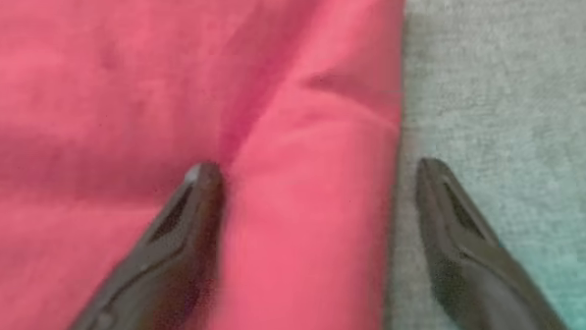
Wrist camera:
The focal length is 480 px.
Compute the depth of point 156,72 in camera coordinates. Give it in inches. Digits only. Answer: 4.2
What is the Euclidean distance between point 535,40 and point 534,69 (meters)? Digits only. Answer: 0.009
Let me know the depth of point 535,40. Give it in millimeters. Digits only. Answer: 110
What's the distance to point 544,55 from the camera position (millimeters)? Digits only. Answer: 107
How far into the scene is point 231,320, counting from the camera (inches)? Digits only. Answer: 3.1
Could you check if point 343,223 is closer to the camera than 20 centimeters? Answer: yes
